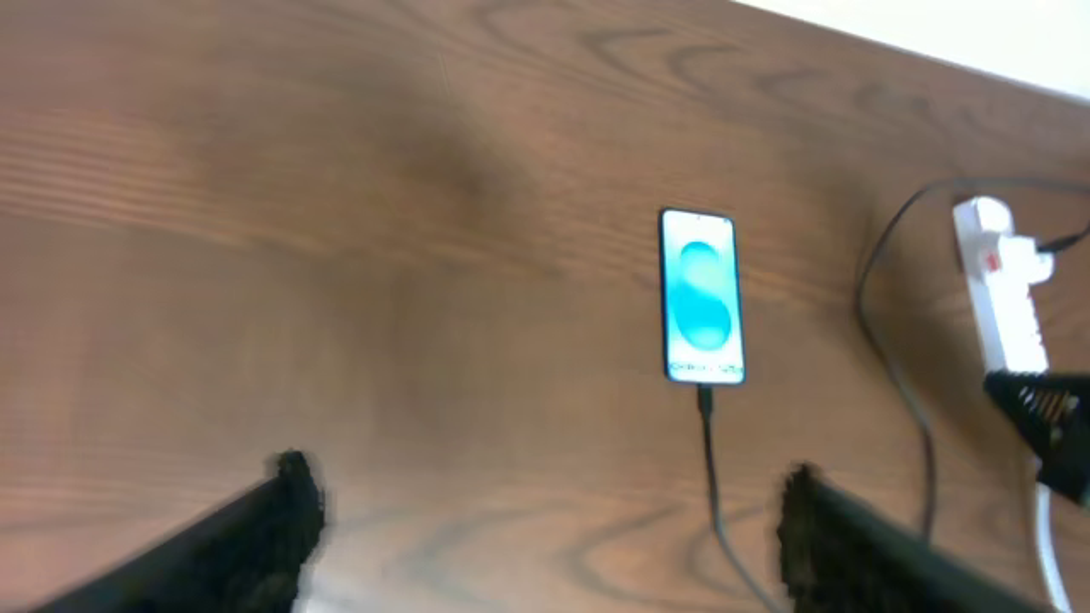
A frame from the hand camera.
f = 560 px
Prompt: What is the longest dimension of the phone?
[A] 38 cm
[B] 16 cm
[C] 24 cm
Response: [B] 16 cm

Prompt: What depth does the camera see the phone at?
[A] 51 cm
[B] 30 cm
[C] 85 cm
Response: [A] 51 cm

